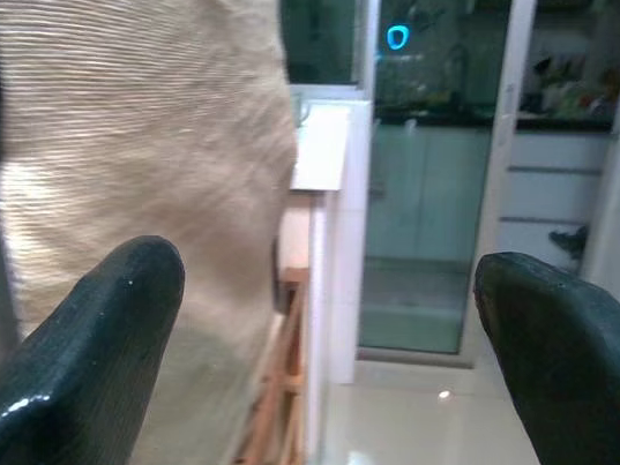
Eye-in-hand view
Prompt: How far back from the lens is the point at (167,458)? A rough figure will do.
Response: Estimated at 25 cm.

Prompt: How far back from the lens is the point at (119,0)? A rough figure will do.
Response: Estimated at 17 cm.

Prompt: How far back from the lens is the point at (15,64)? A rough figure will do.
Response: Estimated at 14 cm.

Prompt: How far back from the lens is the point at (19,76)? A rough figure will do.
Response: Estimated at 15 cm.

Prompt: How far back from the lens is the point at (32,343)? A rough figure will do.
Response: Estimated at 6 cm.

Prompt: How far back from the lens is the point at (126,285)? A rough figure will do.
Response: Estimated at 7 cm.

